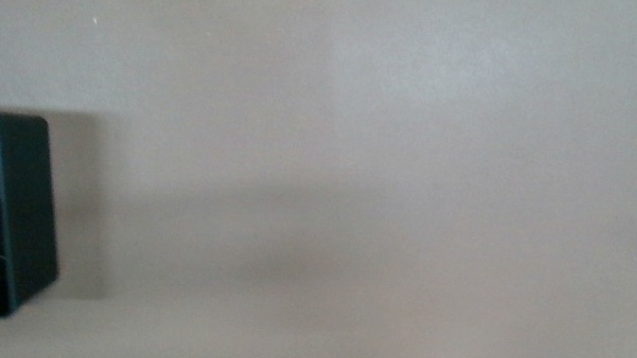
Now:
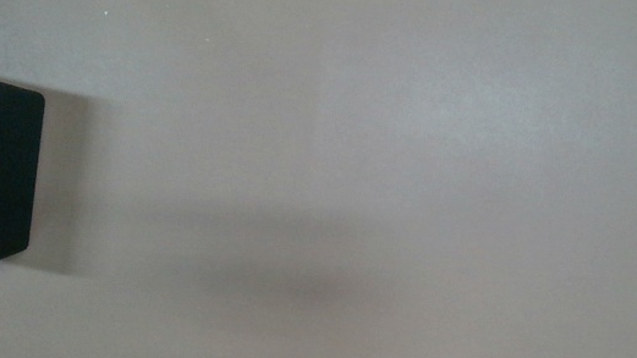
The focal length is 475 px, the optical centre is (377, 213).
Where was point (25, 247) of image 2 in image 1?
[56, 277]
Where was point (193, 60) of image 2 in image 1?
[197, 57]
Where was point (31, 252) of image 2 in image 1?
[64, 282]
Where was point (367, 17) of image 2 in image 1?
out of view
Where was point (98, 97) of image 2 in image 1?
[103, 111]
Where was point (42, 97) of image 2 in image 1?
[43, 120]
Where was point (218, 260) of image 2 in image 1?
[257, 259]
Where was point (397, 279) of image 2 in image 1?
[439, 248]
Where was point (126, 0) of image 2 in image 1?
[114, 3]
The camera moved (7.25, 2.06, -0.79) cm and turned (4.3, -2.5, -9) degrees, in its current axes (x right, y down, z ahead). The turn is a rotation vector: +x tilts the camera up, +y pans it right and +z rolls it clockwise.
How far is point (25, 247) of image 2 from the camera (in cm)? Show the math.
In image 1: (56, 277)
Lens distortion: small
With the camera's turn undone = (56, 277) rotated by (-4.3, 2.5, 9) degrees = (74, 262)
Disparity in x = 74 - 25 = 49 px
Pixels from centre = 74 - 377 = -303 px
Depth = (focal length × move right - pixels from centre × move ahead) / disparity = (475 × 7.25 - (-303) × (-0.79)) / 49 = (3443.75 - 239.37) / 49 = 3204.38 / 49 = 65.4 cm
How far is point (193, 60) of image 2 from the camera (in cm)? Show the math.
In image 1: (197, 57)
Lens distortion: small
With the camera's turn undone = (197, 57) rotated by (-4.3, 2.5, 9) degrees = (247, 74)
Disparity in x = 247 - 193 = 54 px
Pixels from centre = 247 - 377 = -130 px
Depth = (focal length × move right - pixels from centre × move ahead) / disparity = (475 × 7.25 - (-130) × (-0.79)) / 54 = (3443.75 - 102.7) / 54 = 3341.05 / 54 = 61.9 cm
